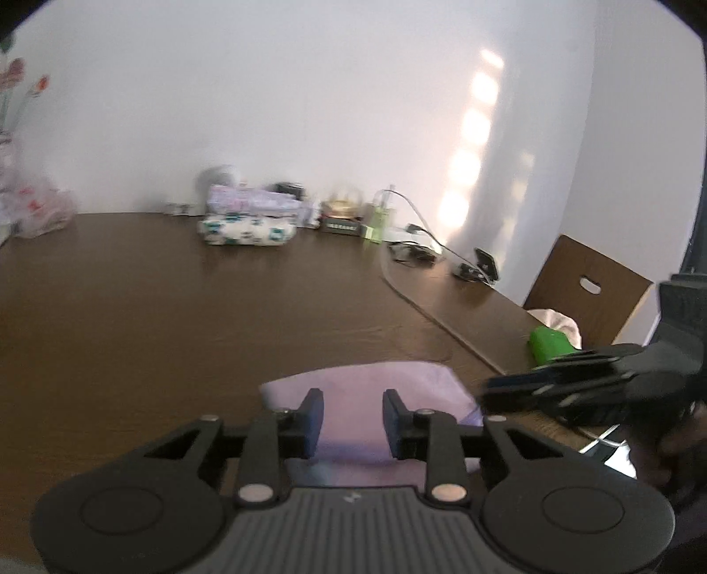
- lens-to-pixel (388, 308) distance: 0.456 metres
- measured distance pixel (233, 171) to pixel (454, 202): 0.690 metres
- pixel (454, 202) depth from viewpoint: 0.993 metres
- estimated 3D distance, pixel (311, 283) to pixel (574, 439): 0.399 metres
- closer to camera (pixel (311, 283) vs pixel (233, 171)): pixel (311, 283)
